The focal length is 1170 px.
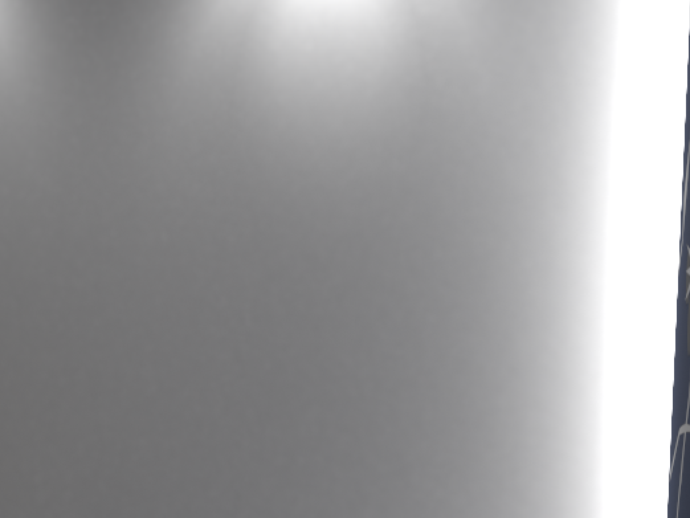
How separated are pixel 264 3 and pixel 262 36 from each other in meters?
0.14

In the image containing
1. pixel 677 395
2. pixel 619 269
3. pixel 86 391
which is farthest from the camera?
pixel 86 391

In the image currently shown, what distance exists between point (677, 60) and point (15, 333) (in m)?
2.93

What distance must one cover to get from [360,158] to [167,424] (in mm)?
1377

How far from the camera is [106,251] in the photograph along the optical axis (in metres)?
4.99

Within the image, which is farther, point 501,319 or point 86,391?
point 86,391

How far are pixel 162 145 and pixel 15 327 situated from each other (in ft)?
3.41

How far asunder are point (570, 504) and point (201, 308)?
1.68 metres

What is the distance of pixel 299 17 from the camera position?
4.86 metres

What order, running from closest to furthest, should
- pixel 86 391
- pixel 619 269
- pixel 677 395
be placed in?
pixel 677 395 → pixel 619 269 → pixel 86 391

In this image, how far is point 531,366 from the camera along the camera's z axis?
4.63 m

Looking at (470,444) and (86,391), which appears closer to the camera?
(470,444)

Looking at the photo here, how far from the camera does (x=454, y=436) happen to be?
468 cm

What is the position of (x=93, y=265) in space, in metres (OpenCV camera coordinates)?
(-1.08, 0.03, 5.00)

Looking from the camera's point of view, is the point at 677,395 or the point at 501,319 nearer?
the point at 677,395

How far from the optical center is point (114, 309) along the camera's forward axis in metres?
4.98

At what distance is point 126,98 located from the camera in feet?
16.4

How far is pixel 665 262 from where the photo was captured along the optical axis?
4.55 metres

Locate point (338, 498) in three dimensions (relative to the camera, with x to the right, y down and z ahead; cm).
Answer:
(-3, 98, 476)

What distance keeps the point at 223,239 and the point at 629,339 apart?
1.67m

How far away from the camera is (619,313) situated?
15.0ft

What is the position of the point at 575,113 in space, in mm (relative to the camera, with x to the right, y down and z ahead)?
(877, -553, 4635)

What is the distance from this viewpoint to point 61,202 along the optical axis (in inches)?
198
